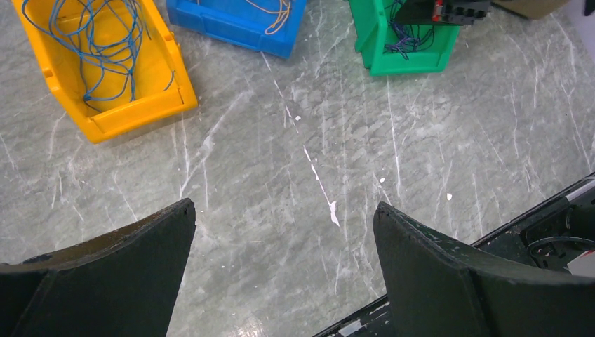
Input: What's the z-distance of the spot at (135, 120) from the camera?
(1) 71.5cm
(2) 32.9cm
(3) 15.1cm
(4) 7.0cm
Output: (2)
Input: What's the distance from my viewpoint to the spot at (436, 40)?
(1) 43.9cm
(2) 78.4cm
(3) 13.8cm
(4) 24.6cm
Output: (1)
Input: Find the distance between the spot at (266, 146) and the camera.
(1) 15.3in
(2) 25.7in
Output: (1)
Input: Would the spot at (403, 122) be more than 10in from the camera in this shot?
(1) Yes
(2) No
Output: (1)
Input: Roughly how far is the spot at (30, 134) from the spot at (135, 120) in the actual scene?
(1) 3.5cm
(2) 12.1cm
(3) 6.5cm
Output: (2)
